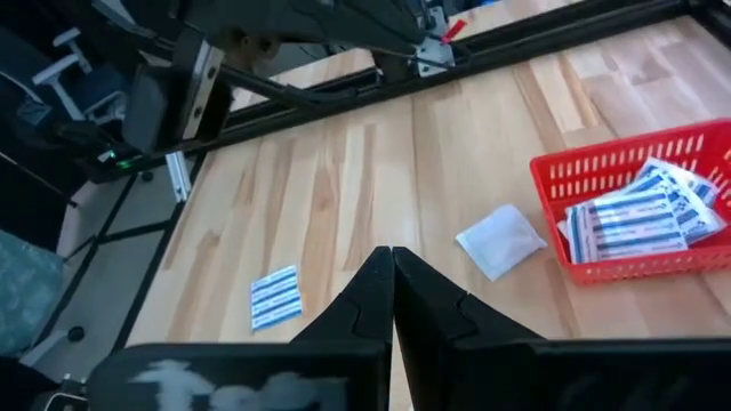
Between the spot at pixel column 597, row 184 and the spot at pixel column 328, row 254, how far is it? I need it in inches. About 11.1 in apart.
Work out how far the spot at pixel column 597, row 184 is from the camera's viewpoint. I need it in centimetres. It's 34.2 cm away.
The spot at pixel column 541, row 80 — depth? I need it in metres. Its depth is about 0.474 m.
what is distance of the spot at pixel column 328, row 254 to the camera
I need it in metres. 0.428 m from the camera.
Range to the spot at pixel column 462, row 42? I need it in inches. I'd say 21.8 in.
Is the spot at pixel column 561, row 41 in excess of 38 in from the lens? No.
